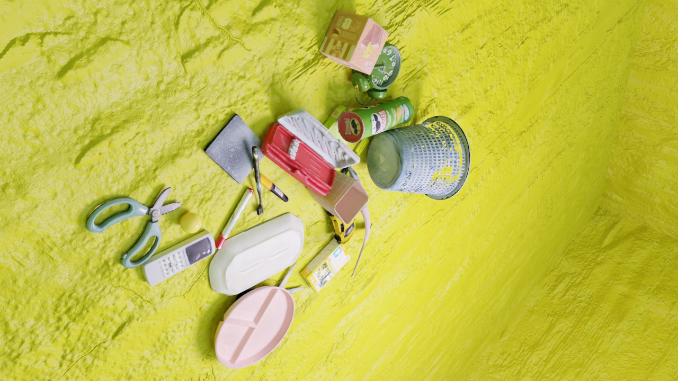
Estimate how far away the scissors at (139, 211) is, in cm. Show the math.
Opposite edges: (121, 262), (180, 204)
Actual span across the view: about 15.1 cm
Apparent span = sqrt((180 - 121)^2 + (262 - 204)^2) = 83 px
Focal length: about 490 px
Depth = focal length * actual span / apparent span = 490 * 15.1 / 83 = 89.1 cm
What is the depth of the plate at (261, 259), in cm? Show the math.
Opposite edges: (208, 278), (303, 231)
Actual span across the view: about 24.7 cm
Apparent span = sqrt((303 - 208)^2 + (278 - 231)^2) = 106 px
Depth = focal length * actual span / apparent span = 490 * 24.7 / 106 = 114.2 cm
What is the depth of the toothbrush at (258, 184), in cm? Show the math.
Opposite edges: (255, 145), (260, 214)
Actual span across the view: about 14.5 cm
Apparent span = sqrt((260 - 255)^2 + (214 - 145)^2) = 69 px
Depth = focal length * actual span / apparent span = 490 * 14.5 / 69 = 103.0 cm
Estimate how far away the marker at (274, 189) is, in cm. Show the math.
Opposite edges: (260, 177), (288, 201)
Actual span across the view: about 8.1 cm
Apparent span = sqrt((288 - 260)^2 + (201 - 177)^2) = 37 px
Depth = focal length * actual span / apparent span = 490 * 8.1 / 37 = 107.3 cm
